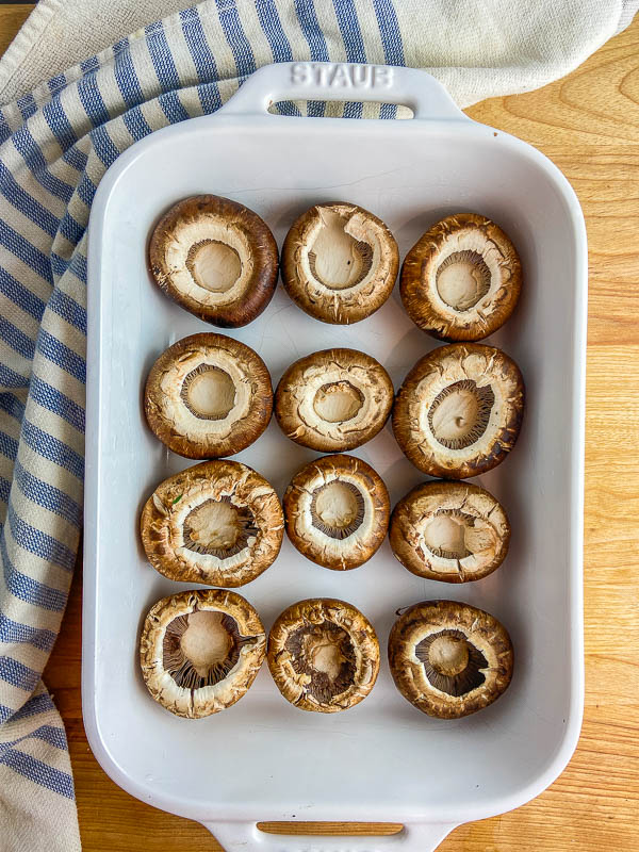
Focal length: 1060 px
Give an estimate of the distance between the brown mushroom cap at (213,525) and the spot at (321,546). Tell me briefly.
54 millimetres
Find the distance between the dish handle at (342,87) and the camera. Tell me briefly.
It's about 463 millimetres away.
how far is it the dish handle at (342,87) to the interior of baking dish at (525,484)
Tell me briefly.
About 206 millimetres, straight-line.
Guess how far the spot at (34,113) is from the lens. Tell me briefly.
Around 514 millimetres.
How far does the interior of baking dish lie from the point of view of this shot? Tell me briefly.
That's 517 millimetres.
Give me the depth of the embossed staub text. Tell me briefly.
It's 463 millimetres away.
